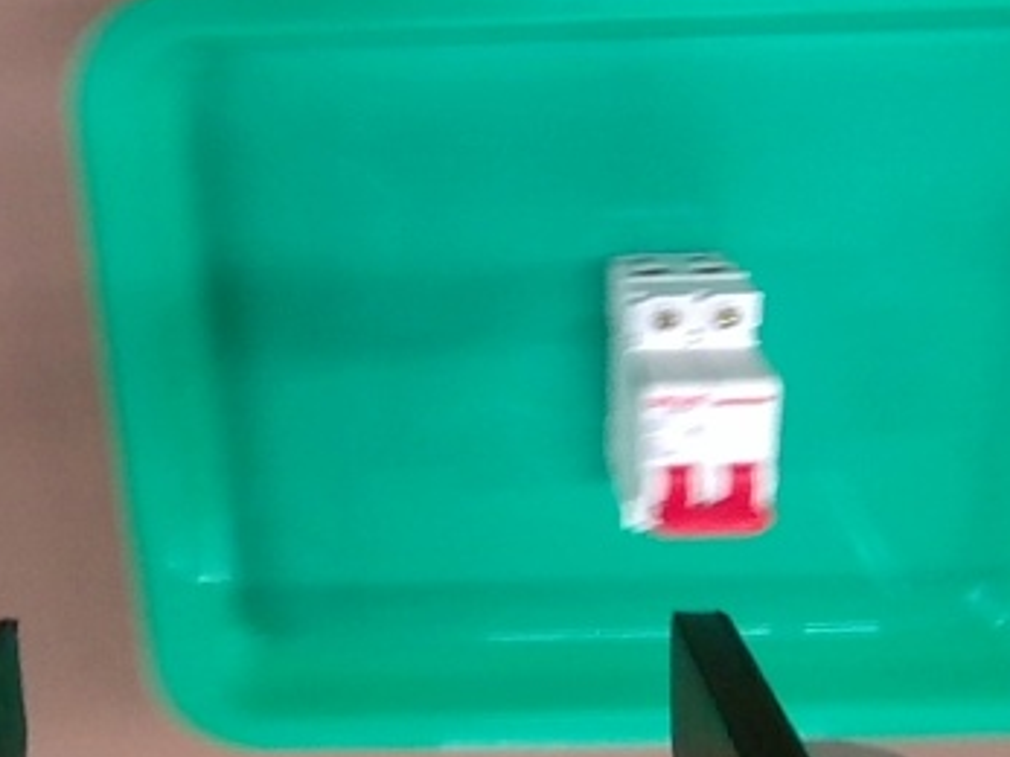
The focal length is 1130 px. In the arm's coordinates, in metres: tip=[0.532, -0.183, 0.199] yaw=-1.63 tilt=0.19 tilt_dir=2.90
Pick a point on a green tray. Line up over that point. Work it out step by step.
Green tray: pixel (365, 190)
Where the gripper would land: (400, 219)
Gap right in the image ≈ -0.011 m
Gap up in the image ≈ 0.009 m
Image right, in the arm's axes = (cos(yaw), sin(yaw)) = (cos(-1.63), sin(-1.63)) = (-0.059, -0.998)
Image up, in the arm's axes = (-sin(yaw), cos(yaw)) = (0.998, -0.059)
Move = gap right × image right + gap up × image up = -0.011 × (-0.059, -0.998) + 0.009 × (0.998, -0.059) = (0.010, 0.010) m
New position = tip + move = (0.532, -0.183) + (0.010, 0.010) = (0.542, -0.173) m
Distance to move = √(0.010² + 0.010²) = 0.014 m
Lined up to begin with (within 0.02 m)? 0.014 < 0.02, so yes
